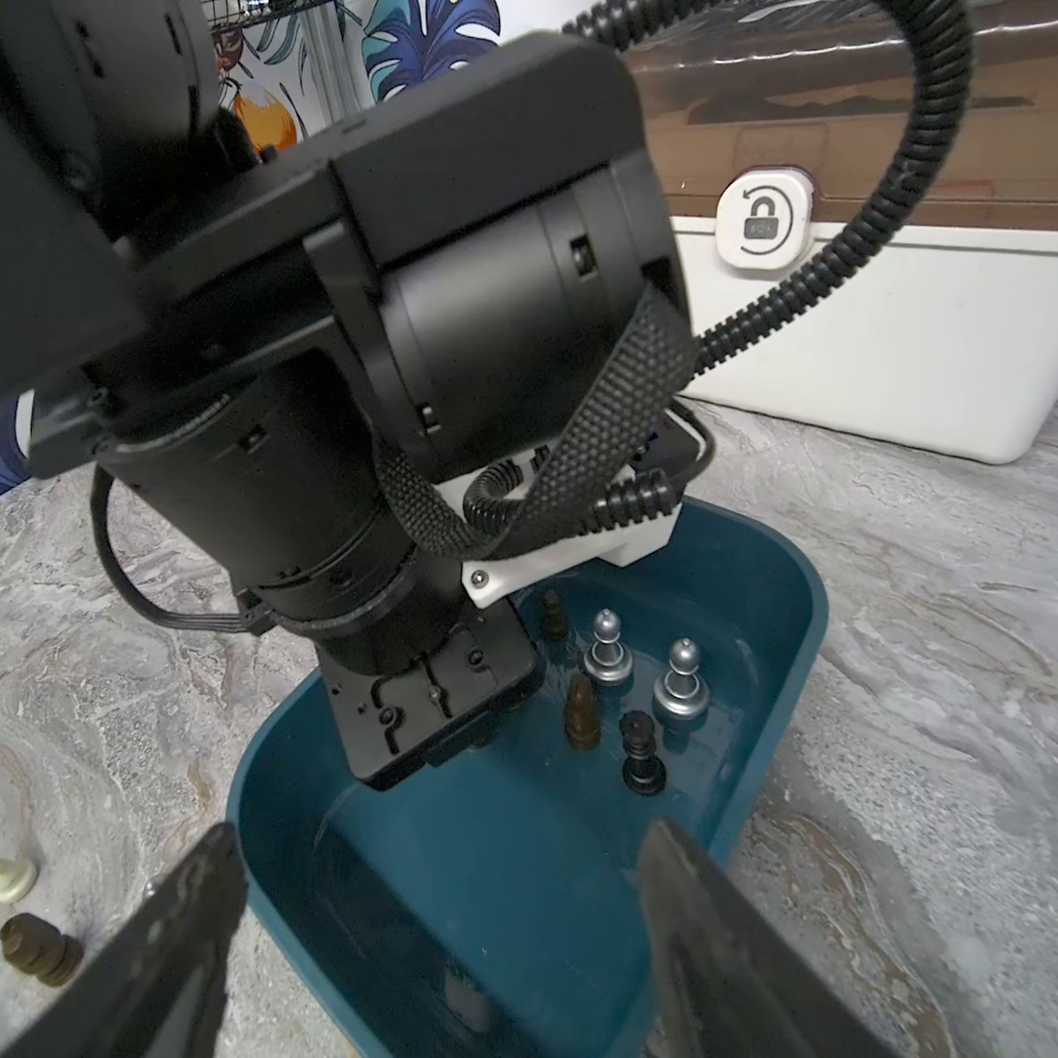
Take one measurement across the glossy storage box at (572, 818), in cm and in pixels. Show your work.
Real span ≈ 18.2 cm
Edges: (285, 953), (789, 718)
Span in pixels = sqrt((789 - 285)^2 + (953 - 718)^2) = 556 px
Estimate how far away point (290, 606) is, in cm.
16.4
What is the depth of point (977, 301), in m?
0.314
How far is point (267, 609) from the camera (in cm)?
17.8
